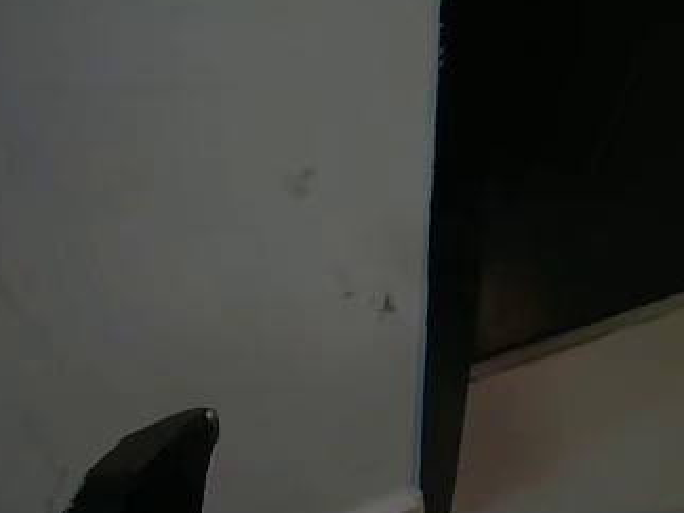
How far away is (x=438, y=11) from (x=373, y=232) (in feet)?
0.425

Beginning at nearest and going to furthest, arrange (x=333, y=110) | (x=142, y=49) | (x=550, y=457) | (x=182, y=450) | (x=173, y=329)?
(x=182, y=450)
(x=142, y=49)
(x=333, y=110)
(x=173, y=329)
(x=550, y=457)

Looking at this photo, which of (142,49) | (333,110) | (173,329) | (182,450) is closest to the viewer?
(182,450)

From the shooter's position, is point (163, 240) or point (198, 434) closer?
point (198, 434)

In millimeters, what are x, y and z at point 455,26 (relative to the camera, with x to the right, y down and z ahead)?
(47, -94, 348)

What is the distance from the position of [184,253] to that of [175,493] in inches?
12.06

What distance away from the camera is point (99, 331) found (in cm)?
42.0

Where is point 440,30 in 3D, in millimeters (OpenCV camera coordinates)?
(41, -91, 347)

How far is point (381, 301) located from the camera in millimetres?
485

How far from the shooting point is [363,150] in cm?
38.7

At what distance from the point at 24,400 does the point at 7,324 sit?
64 mm

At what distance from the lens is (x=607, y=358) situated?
2.912 ft

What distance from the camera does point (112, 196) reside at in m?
0.358

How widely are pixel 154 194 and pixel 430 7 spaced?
0.452 ft

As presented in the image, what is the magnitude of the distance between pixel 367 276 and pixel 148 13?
0.670 ft

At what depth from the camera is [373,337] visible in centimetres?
51.0

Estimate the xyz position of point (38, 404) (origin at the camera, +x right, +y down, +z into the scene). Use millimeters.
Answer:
(-157, 78, 449)

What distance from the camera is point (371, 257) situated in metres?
0.449

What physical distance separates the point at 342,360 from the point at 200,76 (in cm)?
23.7

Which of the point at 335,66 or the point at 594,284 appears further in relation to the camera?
the point at 594,284

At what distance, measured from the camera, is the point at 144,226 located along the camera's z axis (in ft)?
1.236

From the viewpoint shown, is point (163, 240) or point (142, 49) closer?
point (142, 49)

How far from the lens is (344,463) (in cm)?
62.6
